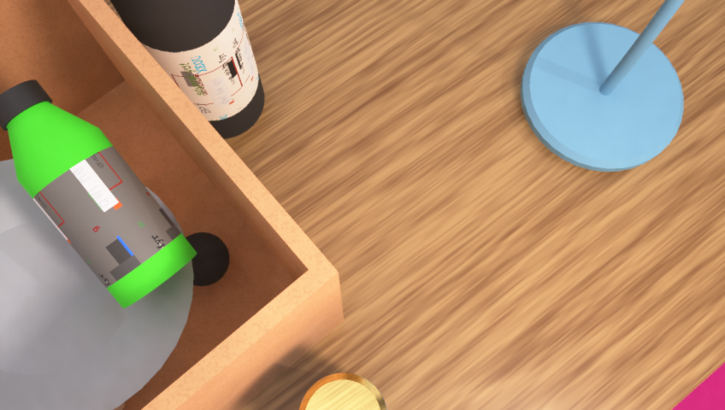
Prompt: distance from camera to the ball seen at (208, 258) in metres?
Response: 0.486

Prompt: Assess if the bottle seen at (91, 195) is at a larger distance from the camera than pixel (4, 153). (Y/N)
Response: N

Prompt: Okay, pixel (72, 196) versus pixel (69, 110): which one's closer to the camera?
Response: pixel (72, 196)

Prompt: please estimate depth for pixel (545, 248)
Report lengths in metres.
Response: 0.537

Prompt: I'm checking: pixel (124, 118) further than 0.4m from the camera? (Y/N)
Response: Y

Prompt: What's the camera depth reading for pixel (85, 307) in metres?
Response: 0.386

